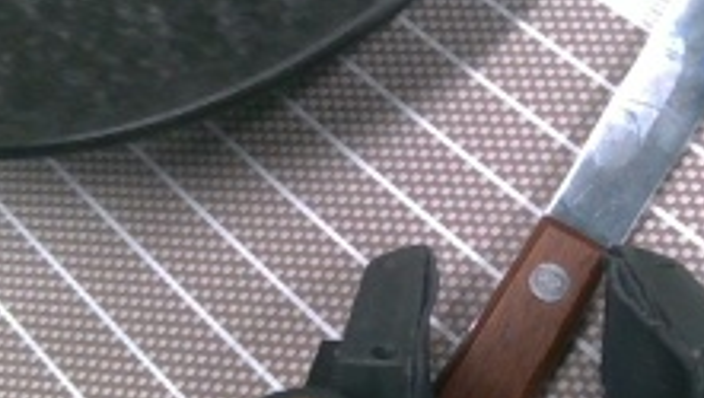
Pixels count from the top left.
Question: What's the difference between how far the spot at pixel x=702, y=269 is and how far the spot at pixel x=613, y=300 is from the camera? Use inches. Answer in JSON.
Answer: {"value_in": 0.9}

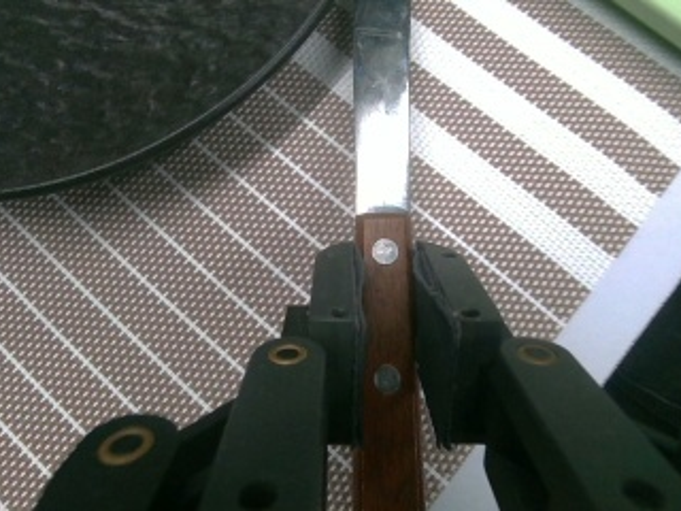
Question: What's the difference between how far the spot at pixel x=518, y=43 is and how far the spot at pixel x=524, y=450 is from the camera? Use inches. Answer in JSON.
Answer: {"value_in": 3.0}

